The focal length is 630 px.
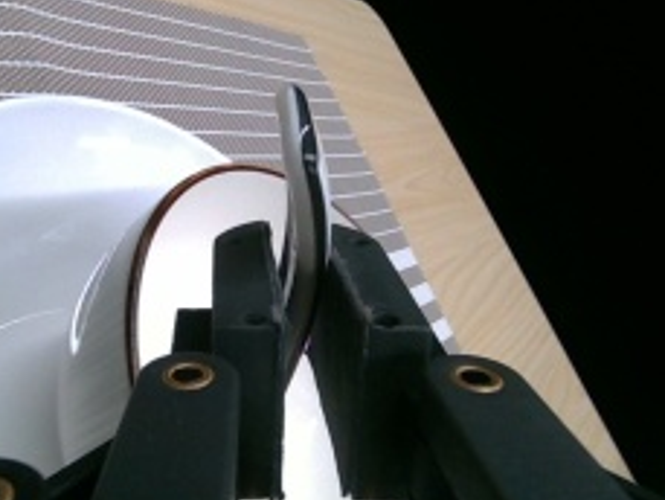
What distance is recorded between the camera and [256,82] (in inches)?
13.00

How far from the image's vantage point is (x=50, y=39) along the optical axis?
0.223 m

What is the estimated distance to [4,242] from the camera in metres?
0.167

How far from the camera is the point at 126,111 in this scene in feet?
0.694

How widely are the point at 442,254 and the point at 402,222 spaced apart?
1.73 inches

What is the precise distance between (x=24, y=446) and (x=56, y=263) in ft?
0.179

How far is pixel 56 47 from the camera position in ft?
0.731

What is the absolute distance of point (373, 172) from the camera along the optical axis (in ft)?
1.302

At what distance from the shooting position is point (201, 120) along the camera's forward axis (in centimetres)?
27.7

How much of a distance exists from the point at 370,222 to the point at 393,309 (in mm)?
285

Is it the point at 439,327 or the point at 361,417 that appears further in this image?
the point at 439,327

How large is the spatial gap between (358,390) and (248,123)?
24.7 cm

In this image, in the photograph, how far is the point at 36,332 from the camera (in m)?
0.164

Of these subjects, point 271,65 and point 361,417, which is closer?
point 361,417

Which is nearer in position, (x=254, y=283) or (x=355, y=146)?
(x=254, y=283)

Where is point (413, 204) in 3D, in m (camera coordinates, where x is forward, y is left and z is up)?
(0.423, -0.051, 0.030)

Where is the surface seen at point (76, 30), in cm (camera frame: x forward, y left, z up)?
(23.7, 10.2, 8.8)
